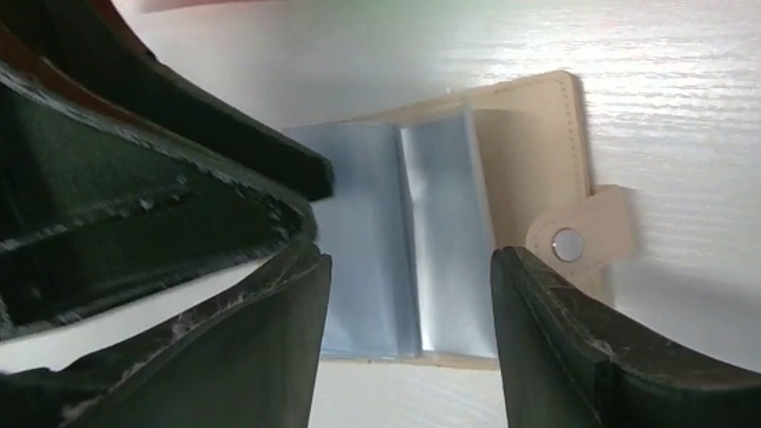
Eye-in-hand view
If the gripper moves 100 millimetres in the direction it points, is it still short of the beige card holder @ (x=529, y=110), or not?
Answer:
no
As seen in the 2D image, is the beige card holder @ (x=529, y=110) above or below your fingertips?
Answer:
above
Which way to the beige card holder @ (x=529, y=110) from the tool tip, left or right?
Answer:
right
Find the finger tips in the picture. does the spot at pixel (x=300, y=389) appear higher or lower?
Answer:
lower
